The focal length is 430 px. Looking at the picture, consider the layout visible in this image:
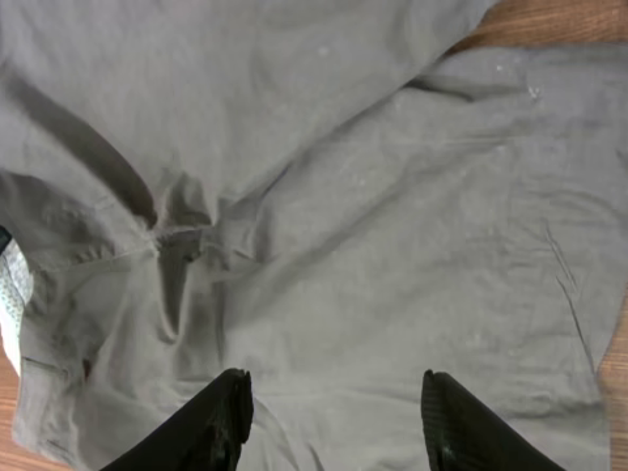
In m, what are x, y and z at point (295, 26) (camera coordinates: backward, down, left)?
(-0.238, -0.117, 0.010)

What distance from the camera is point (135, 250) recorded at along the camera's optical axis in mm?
331

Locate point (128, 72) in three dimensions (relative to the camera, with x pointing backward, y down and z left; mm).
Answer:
(-287, -108, 123)

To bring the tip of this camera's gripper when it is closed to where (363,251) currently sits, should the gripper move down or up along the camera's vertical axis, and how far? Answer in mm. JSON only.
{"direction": "up", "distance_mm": 25}

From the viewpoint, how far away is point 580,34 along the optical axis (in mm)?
192

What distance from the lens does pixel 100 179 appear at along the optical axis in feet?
1.07

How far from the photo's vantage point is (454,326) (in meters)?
0.25

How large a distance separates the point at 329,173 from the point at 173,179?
11.4cm

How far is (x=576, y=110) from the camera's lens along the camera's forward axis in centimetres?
20.0

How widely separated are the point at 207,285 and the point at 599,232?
0.25m

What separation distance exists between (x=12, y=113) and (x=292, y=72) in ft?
0.80

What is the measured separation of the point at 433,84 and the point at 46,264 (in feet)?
1.13

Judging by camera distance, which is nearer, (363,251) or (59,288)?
(363,251)

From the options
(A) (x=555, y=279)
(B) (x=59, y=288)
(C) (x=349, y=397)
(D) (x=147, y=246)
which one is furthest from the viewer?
(B) (x=59, y=288)

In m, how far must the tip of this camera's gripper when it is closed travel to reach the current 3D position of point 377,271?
0.17

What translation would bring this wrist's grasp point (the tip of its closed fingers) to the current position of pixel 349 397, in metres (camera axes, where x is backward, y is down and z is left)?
(-0.196, 0.077, -0.020)

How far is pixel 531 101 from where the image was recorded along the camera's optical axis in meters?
0.21

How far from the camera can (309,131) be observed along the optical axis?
9.80 inches

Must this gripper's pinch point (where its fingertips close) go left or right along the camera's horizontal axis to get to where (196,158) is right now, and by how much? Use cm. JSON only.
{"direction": "left", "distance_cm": 8.2}

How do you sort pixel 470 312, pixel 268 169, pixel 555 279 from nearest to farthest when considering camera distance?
pixel 555 279, pixel 470 312, pixel 268 169

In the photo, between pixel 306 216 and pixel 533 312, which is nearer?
pixel 533 312

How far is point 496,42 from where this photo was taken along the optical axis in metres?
0.21

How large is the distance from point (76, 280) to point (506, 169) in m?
0.34

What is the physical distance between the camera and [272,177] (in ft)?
0.89

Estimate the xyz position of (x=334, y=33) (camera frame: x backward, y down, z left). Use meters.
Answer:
(-0.231, -0.110, -0.011)

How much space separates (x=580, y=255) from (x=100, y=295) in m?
0.35

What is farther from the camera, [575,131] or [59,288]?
[59,288]
